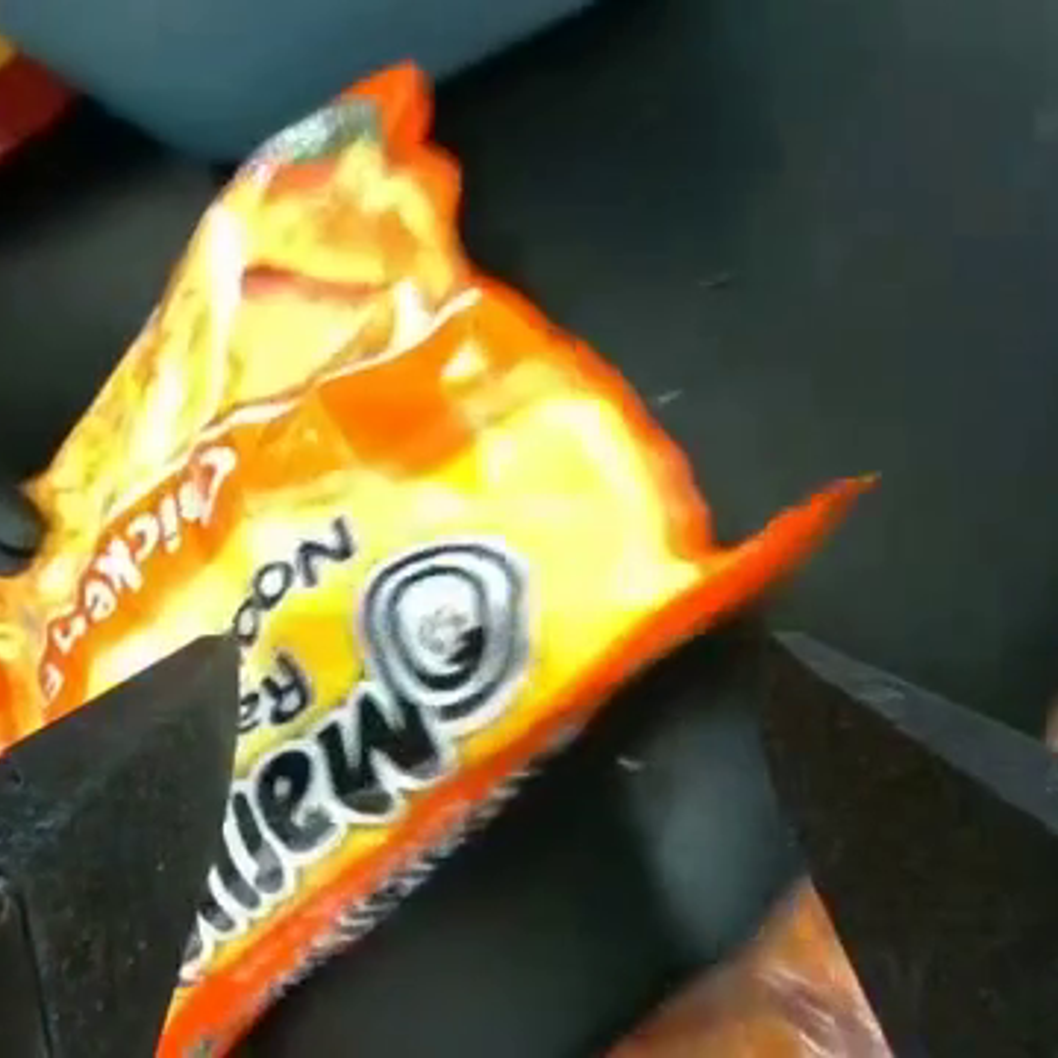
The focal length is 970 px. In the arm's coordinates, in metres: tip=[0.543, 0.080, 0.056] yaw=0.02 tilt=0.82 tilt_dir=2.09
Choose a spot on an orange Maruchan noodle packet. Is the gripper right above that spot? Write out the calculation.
Orange Maruchan noodle packet: at (365, 483)
Going straight down, the gripper lands at: (542, 701)
Gap right in the image ≈ -0.022 m
Gap up in the image ≈ 0.029 m
Image right, in the arm's axes = (cos(yaw), sin(yaw)) = (cos(0.02), sin(0.02)) = (1.000, 0.020)
Image up, in the arm's axes = (-sin(yaw), cos(yaw)) = (-0.020, 1.000)
Move = gap right × image right + gap up × image up = -0.022 × (1.000, 0.020) + 0.029 × (-0.020, 1.000) = (-0.023, 0.029) m
New position = tip + move = (0.543, 0.080) + (-0.023, 0.029) = (0.520, 0.109) m
Length of the move = √((-0.023)² + 0.029²) = 0.037 m
Lined up (within 0.02 m)? 0.037 ≥ 0.02, so no
